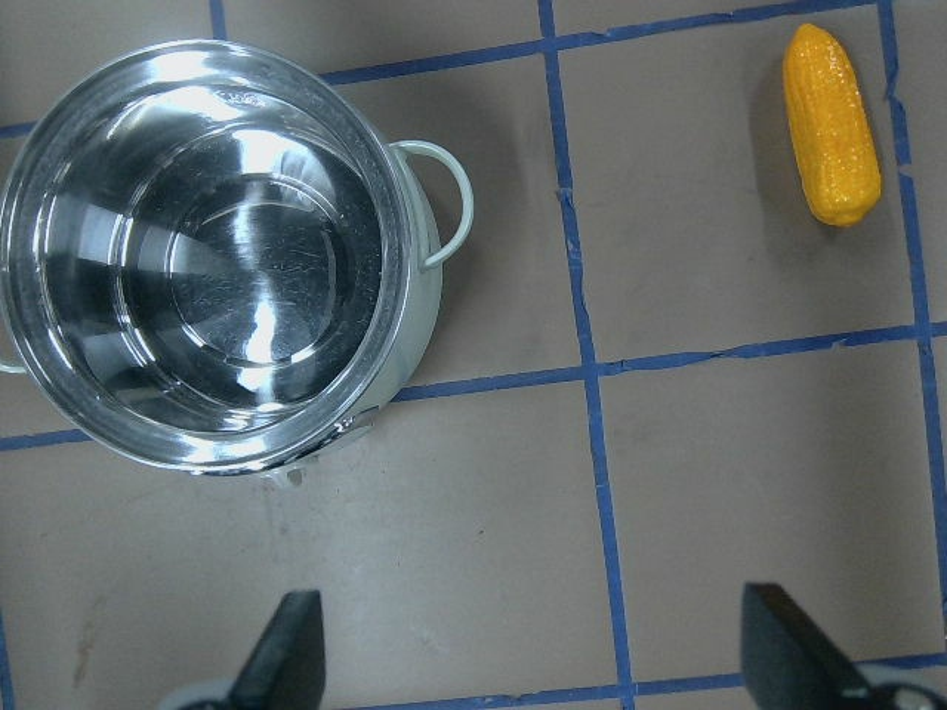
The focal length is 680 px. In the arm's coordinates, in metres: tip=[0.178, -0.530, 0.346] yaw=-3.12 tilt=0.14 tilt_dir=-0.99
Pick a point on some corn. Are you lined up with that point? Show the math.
Corn: at (830, 132)
Where the gripper would land: (530, 444)
Error right in the image ≈ 0.200 m
Error up in the image ≈ 0.207 m
Image right, in the arm's axes = (cos(yaw), sin(yaw)) = (cos(-3.12), sin(-3.12)) = (-1.000, -0.022)
Image up, in the arm's axes = (-sin(yaw), cos(yaw)) = (0.022, -1.000)
Move = error right × image right + error up × image up = 0.200 × (-1.000, -0.022) + 0.207 × (0.022, -1.000) = (-0.195, -0.211) m
Target = tip + move = (0.178, -0.530) + (-0.195, -0.211) = (-0.017, -0.741) m
Length of the move = √((-0.195)² + (-0.211)²) = 0.287 m
Lined up (within 0.02 m)? 0.287 ≥ 0.02, so no
